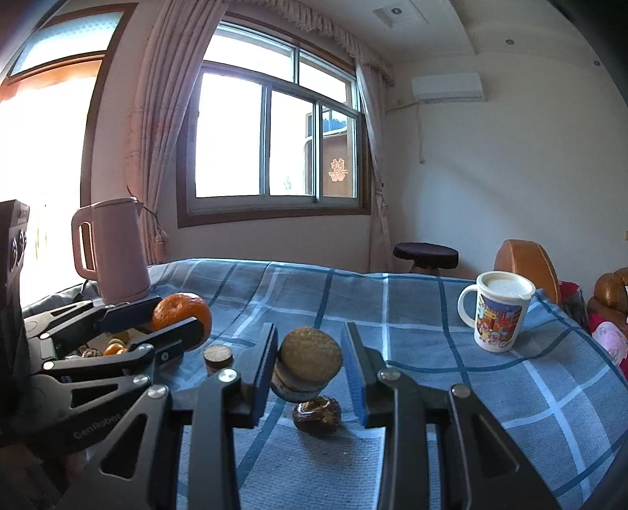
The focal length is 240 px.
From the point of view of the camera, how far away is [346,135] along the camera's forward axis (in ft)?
7.070

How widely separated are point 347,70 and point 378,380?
8.723 feet

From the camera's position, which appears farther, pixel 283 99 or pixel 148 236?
pixel 283 99

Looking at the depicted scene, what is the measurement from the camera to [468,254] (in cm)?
200.8

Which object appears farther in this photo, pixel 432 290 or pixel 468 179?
pixel 468 179

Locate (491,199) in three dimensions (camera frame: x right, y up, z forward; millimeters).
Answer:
(1756, 661, 1716)

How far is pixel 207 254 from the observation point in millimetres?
1303

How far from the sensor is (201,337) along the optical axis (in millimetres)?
143

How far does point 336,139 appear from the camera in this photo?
2071mm

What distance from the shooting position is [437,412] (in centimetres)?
6.1

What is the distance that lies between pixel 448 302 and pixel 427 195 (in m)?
2.274

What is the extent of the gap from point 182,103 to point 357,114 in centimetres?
180.2

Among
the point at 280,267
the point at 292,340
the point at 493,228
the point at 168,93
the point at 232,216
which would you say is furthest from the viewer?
the point at 493,228

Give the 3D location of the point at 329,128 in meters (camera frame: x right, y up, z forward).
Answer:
(0.212, 1.297, 1.943)

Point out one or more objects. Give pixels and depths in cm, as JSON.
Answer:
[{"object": "sandwich biscuit", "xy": [308, 363], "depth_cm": 11.3}]

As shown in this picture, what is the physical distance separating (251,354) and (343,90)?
2.790m

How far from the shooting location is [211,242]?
130.8 cm

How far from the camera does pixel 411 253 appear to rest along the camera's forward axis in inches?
75.63
